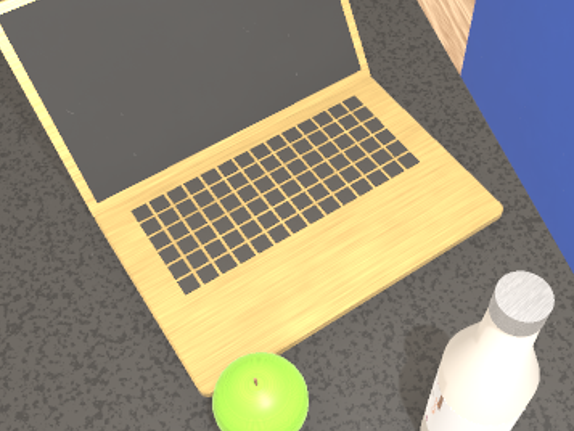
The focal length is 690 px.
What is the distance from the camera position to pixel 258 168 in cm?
69.3

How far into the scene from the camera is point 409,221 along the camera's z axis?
25.46 inches

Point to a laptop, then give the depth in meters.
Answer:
(235, 131), 0.710 meters

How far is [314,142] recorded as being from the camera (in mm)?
708

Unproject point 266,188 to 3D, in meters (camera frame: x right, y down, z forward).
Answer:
(-0.020, -0.025, 0.677)

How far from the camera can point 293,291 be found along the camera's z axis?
61.1 centimetres

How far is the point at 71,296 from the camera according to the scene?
636 millimetres

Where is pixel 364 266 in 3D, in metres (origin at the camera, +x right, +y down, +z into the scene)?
(0.070, 0.046, 0.621)

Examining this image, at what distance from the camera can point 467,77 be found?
1563 mm

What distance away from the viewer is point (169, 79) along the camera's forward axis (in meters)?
0.67

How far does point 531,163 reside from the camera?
4.431 feet

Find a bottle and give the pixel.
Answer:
[486,377]
